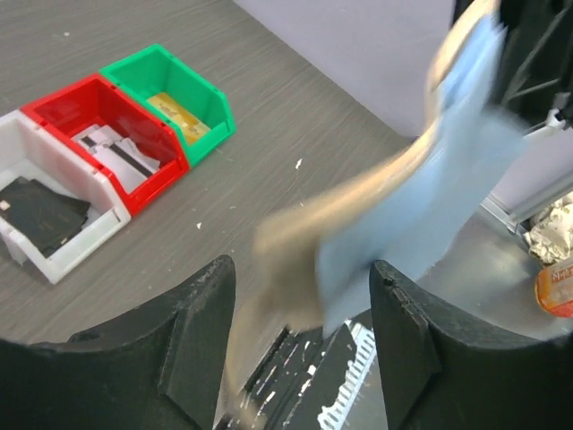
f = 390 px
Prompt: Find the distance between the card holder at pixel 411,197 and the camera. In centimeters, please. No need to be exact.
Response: 12 centimeters

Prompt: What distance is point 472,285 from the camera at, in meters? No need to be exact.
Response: 0.72 meters

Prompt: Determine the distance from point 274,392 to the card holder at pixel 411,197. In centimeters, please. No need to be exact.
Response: 44 centimeters

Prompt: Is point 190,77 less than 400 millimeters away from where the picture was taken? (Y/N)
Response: N

